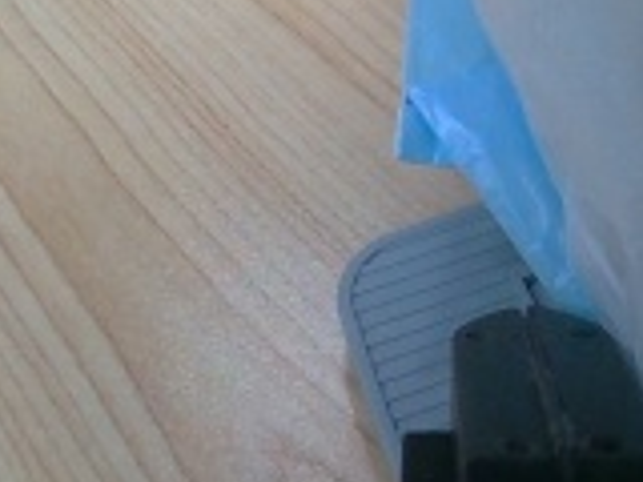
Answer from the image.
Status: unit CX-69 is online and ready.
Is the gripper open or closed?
The gripper looks closed, with its two dark fingers together.

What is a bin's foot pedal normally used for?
It is normally pressed with a foot to open the bin's lid.

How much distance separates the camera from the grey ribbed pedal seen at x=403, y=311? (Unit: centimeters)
13.8 centimetres

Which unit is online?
The unit online is CX-69.

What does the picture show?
A dark gripper is over a grey ribbed pedal-like piece on a wood-grain surface, beside a pale object with a shiny blue plastic liner.

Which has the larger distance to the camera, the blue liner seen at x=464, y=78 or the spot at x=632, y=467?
The blue liner seen at x=464, y=78

